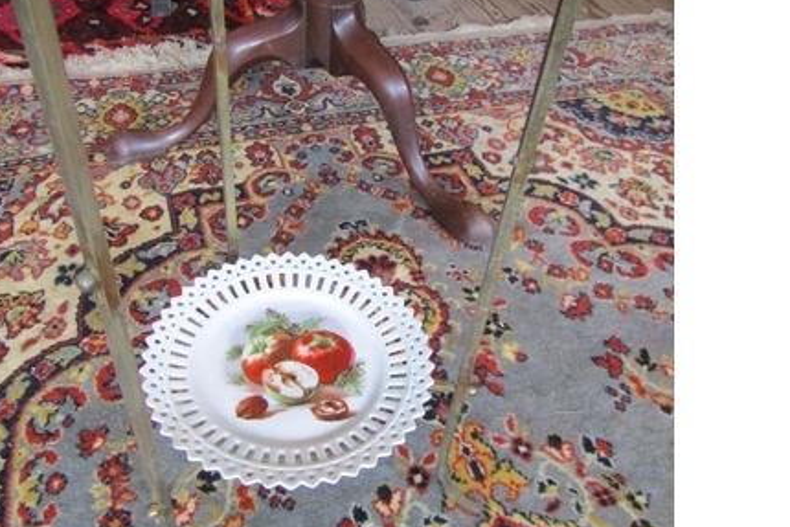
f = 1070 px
(1) Is it the point at column 212, row 217 or the point at column 636, row 480 that's farther from the camera?
[a] the point at column 212, row 217 [b] the point at column 636, row 480
Solution: a
(2) I'd like the distance from the camera to the pierced rim porcelain plate at column 287, row 371.
[a] 1.560 metres [b] 0.814 metres
Solution: b
(3) Distance, the point at column 212, row 217 to the pierced rim porcelain plate at column 287, row 371?
[a] 0.594 metres [b] 0.312 metres
Solution: b
(4) How far away does the point at column 186, row 417 sit from the point where this was shot?
[a] 1.596 metres [b] 0.776 metres
Solution: b
